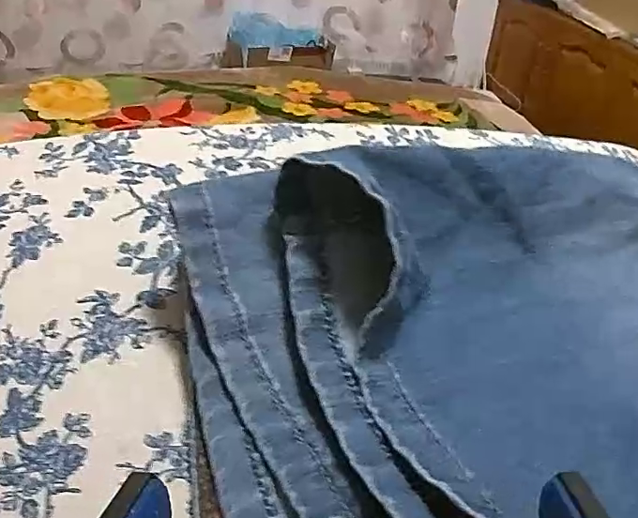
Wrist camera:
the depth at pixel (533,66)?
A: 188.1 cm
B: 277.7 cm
A
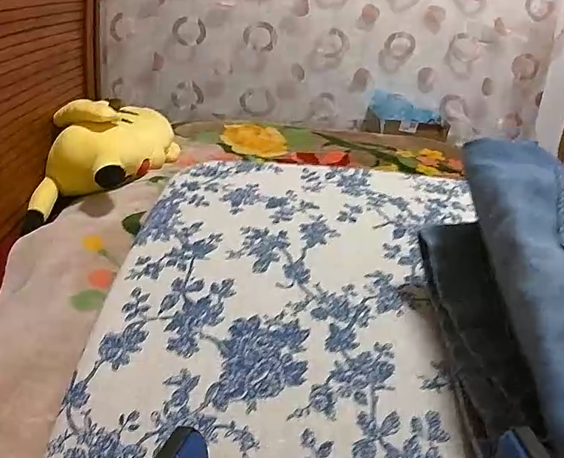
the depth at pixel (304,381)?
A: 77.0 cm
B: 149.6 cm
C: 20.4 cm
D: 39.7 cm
C
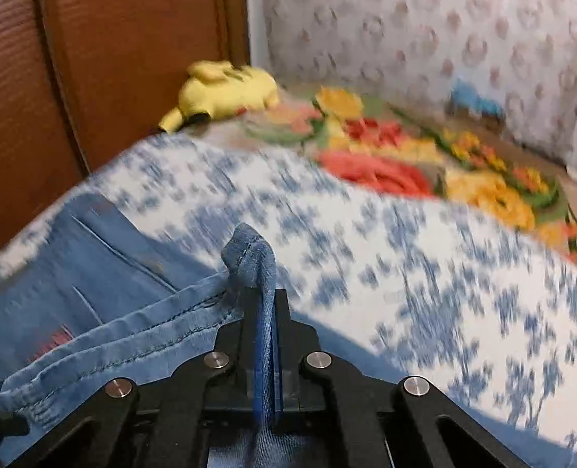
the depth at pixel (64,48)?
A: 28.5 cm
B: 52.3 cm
B
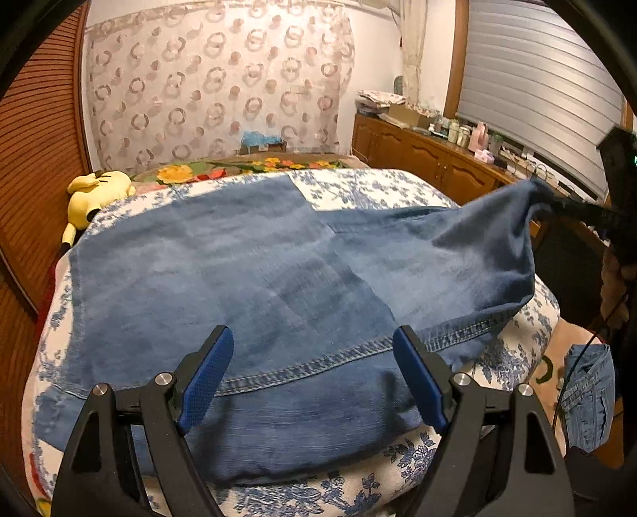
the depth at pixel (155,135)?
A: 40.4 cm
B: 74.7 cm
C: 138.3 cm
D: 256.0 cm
C
